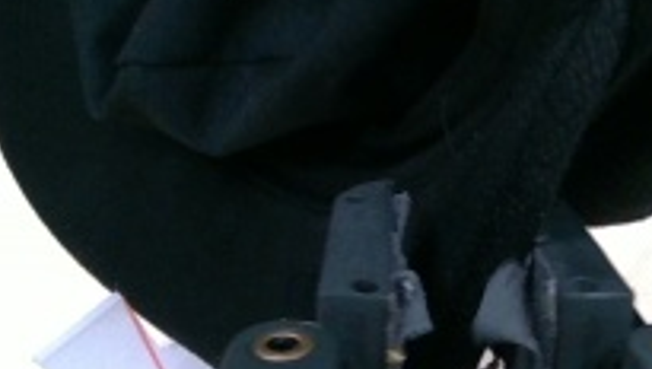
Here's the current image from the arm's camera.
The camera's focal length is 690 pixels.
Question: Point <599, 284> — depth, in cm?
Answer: 7.5cm.

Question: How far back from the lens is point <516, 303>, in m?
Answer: 0.084m.

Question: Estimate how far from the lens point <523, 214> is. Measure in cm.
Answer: 8.3cm.

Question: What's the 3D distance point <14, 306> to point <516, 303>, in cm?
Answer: 26.3cm.

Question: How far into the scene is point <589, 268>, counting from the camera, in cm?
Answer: 7.9cm.

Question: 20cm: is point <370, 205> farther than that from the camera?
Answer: No.

